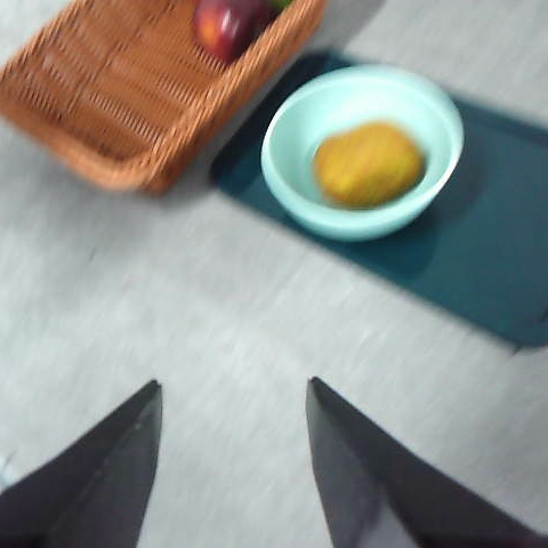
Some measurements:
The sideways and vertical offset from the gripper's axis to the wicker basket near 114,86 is 107 mm to the left and 60 mm up.
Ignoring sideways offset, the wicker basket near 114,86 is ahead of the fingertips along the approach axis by 396 mm.
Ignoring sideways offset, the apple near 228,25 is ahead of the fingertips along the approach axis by 335 mm.
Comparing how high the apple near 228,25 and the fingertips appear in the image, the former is higher.
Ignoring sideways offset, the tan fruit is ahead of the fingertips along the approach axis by 232 mm.
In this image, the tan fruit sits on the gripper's right.
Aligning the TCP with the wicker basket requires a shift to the left.
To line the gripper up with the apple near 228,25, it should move 2 mm to the left and 105 mm up.
